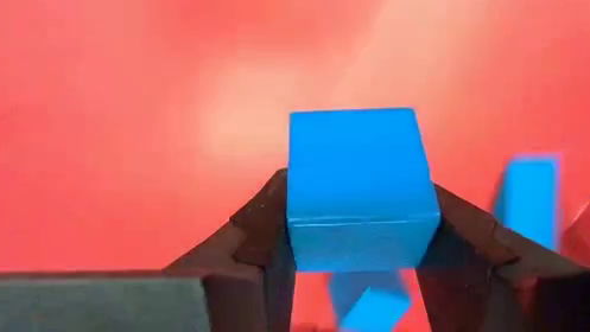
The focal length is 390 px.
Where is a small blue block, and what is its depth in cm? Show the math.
Position in the image: (369, 295)
Opposite edges: (333, 303), (410, 300)
Apparent span = sqrt((410 - 333)**2 + (303 - 300)**2) = 77 px
Actual span ~ 4.1 cm
Depth = focal length * actual span / apparent span = 390 * 4.1 / 77 = 20.8 cm
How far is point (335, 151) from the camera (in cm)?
8.3
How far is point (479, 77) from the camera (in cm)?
18.3
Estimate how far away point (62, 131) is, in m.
0.159
